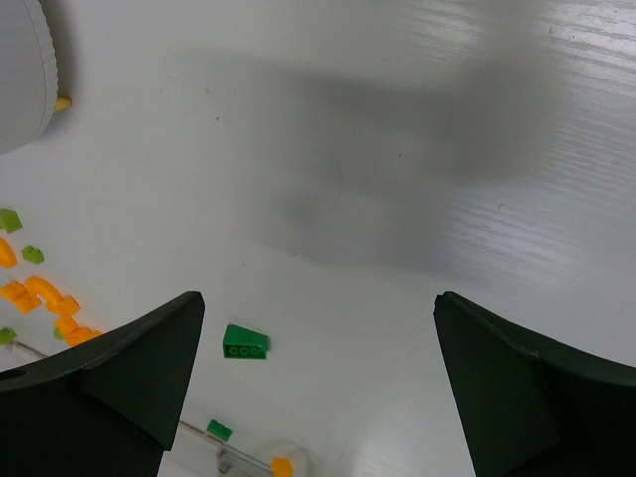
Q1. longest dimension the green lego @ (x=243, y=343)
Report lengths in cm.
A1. End to end, the green lego @ (x=243, y=343) spans about 3.3 centimetres.

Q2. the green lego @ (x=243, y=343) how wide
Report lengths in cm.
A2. Edge to edge, the green lego @ (x=243, y=343) spans 2.1 centimetres.

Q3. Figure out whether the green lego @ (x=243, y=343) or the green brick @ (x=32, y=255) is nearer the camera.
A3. Measured from the camera, the closer of the green brick @ (x=32, y=255) and the green lego @ (x=243, y=343) is the green lego.

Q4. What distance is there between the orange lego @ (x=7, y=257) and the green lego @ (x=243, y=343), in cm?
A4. The orange lego @ (x=7, y=257) and the green lego @ (x=243, y=343) sit about 25.4 centimetres from each other.

